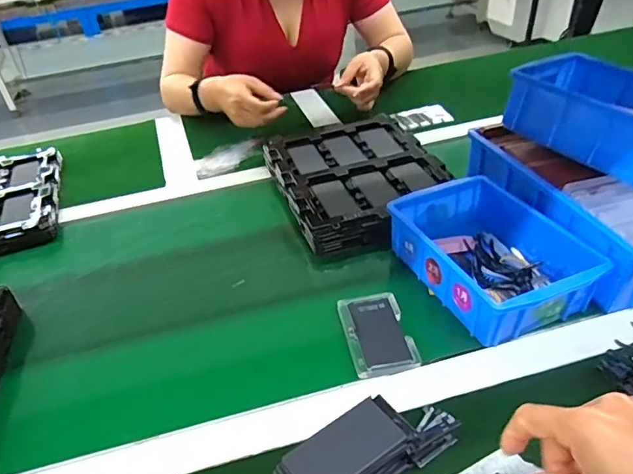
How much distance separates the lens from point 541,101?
1.854 feet

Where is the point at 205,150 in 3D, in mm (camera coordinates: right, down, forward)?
(-195, -146, 852)

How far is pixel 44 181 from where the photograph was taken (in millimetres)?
747

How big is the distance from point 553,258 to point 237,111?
525 mm

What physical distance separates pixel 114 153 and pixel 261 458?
2.188 feet

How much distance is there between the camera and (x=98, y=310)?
560 mm

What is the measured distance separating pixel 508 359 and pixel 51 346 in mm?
526

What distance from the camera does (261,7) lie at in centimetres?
98.0

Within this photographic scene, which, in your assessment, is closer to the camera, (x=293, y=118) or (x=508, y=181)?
(x=508, y=181)

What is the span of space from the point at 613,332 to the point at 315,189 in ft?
1.247

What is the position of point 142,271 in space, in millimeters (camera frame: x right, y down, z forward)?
(-219, 44, 597)

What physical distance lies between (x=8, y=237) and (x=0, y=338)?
0.206 metres

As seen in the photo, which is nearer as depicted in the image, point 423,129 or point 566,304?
point 566,304

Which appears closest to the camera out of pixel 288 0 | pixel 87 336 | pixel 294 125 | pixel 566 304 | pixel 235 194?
pixel 566 304

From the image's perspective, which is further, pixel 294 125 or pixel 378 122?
pixel 294 125

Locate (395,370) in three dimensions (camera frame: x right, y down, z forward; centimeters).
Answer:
(7.3, 12.5, 44.8)

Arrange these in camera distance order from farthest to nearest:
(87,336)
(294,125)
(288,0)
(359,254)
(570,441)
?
(288,0) → (294,125) → (359,254) → (87,336) → (570,441)

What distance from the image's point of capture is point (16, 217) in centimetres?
67.9

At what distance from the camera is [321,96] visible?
0.983m

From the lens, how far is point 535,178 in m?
0.557

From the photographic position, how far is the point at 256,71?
1032 mm

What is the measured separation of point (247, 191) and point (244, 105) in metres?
0.171

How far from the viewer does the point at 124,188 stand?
767 millimetres
